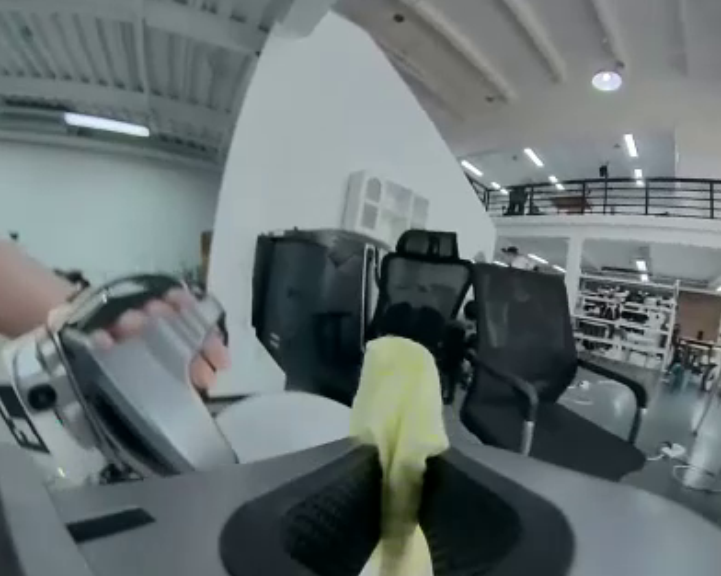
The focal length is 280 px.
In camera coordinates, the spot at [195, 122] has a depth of 3.06 metres.
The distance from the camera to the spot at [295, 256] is 1.46 metres.
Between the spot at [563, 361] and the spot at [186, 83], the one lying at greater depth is the spot at [186, 83].
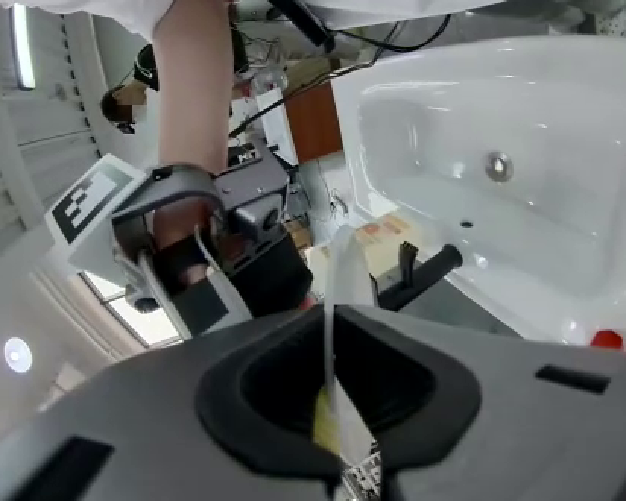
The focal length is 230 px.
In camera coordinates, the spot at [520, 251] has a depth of 0.26 metres.
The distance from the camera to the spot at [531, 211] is 0.22 metres.
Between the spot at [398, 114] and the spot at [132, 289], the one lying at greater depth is the spot at [398, 114].
